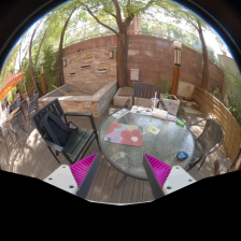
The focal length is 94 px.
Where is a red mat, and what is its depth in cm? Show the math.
Position in the image: (125, 135)
Edges: (106, 132), (143, 136)
Apparent span = √((143 − 106)² + (136 − 132)²) = 37 px
Real span ≈ 26.6 cm
Depth = focal length × real span / apparent span = 94 × 26.6 / 37 = 67.6 cm
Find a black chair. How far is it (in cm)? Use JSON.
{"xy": [78, 144], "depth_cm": 97.4}
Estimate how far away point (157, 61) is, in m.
2.838
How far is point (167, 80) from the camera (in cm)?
315.6
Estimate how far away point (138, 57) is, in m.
2.882
